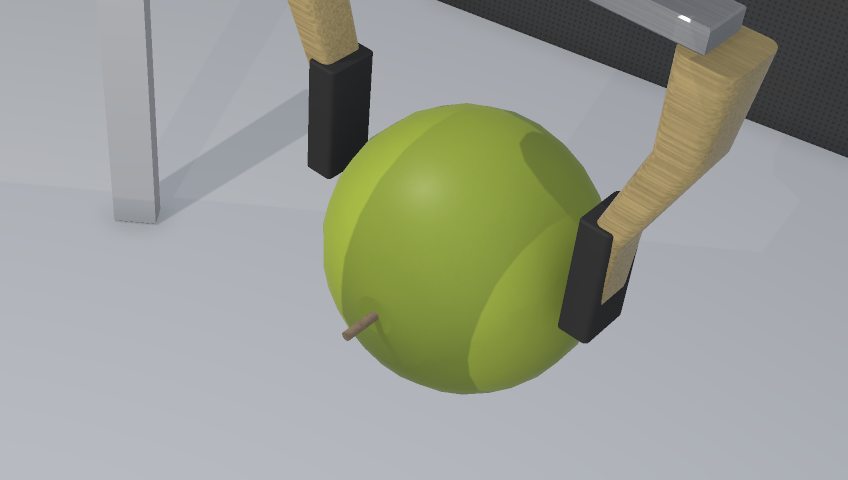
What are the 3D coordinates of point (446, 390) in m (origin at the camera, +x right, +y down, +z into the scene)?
(0.006, 0.038, 0.321)

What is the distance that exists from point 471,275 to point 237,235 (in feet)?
5.395

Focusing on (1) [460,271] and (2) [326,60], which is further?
(2) [326,60]

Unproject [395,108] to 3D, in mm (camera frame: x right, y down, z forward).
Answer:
(-50, -231, 2210)

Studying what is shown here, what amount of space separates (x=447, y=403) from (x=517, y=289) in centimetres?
140.9

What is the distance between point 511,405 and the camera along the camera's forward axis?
1.696 metres

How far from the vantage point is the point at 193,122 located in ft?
6.957

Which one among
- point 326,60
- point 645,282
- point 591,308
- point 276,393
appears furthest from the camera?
point 645,282

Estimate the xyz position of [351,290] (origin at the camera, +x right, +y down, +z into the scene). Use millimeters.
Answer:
(-18, 12, 310)

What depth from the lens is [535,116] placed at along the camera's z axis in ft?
7.324

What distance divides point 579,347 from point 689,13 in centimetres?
158.1

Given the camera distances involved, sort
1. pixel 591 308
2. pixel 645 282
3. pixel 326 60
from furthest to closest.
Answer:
1. pixel 645 282
2. pixel 326 60
3. pixel 591 308

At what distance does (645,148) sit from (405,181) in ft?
6.354

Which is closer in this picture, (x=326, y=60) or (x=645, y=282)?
(x=326, y=60)

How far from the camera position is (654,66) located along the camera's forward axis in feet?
7.658

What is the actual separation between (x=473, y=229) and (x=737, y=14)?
83 mm

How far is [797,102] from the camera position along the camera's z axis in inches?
87.44

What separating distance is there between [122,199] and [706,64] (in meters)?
1.720

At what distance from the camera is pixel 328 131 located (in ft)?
1.057

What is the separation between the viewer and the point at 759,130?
7.437 feet

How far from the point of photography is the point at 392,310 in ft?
0.990

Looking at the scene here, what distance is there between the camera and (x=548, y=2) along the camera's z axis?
238.1 cm
